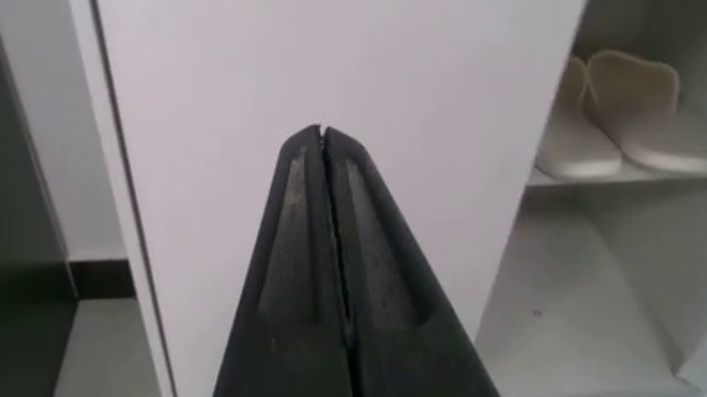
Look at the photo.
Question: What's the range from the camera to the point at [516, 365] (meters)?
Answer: Approximately 0.573 m.

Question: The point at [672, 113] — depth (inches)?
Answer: Approximately 20.6 in.

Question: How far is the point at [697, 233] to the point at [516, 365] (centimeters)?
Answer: Approximately 19.4 cm.

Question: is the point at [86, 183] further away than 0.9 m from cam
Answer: No.

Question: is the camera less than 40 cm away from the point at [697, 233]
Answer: No.

